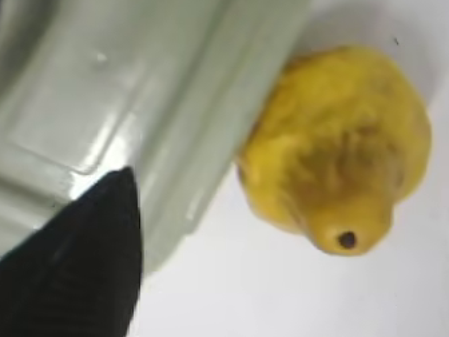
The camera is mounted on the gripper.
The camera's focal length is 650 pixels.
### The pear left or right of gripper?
Right.

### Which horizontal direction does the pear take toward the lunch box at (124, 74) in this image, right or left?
Left.

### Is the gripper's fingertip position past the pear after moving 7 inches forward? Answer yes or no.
Yes.

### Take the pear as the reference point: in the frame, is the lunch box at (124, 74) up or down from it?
Up.

